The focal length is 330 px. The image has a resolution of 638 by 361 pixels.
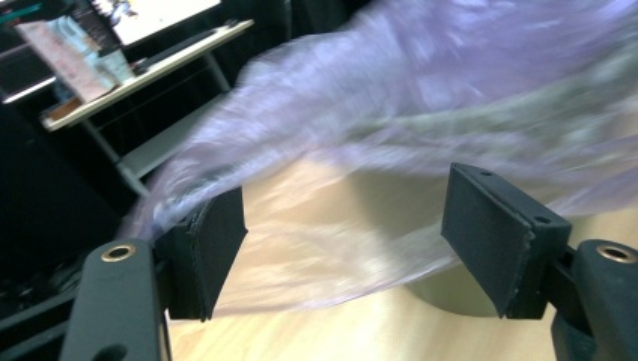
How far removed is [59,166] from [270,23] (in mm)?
1411

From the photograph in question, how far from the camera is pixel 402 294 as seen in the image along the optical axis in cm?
29.9

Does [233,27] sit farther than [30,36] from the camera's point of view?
Yes

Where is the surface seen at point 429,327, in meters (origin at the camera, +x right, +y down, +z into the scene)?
(0.091, 0.121, 0.268)

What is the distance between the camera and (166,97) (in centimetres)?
191.1

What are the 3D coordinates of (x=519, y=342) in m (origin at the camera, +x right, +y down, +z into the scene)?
(0.147, 0.118, 0.237)

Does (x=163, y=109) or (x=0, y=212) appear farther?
(x=163, y=109)

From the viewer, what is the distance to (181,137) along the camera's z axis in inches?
76.35

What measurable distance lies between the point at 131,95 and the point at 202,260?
205.2 cm

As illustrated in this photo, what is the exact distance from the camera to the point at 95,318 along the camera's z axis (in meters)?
0.05

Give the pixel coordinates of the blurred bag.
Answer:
(420, 97)

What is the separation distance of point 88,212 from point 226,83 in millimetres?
1048

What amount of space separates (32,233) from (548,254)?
2002 millimetres

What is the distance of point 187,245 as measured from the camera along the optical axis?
0.07 m

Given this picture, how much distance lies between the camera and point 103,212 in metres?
1.54

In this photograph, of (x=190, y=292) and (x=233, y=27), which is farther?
(x=233, y=27)

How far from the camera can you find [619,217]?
284mm

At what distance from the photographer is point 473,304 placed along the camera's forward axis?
0.25 meters
